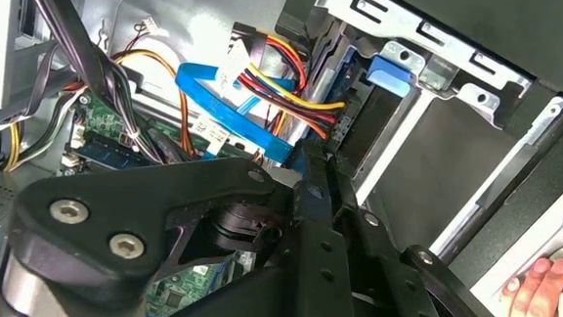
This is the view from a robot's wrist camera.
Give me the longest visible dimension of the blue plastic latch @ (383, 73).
1.6 centimeters
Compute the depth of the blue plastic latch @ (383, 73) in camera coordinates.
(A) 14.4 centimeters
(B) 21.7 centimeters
(A) 14.4 centimeters
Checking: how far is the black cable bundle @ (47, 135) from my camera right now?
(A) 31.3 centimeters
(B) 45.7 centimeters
(A) 31.3 centimeters
